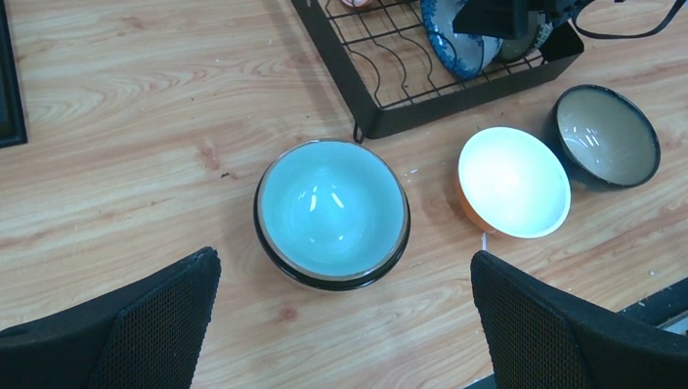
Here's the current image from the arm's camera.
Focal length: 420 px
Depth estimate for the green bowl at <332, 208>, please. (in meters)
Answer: Approx. 0.375 meters
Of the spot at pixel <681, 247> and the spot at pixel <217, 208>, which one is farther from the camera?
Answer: The spot at pixel <681, 247>
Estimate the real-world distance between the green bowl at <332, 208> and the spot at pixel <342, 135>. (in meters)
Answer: Approx. 0.109 meters
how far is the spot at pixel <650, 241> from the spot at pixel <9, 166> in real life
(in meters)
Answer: Approx. 0.662 meters
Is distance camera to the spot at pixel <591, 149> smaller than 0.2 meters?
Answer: No
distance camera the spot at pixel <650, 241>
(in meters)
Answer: Approx. 0.477 meters
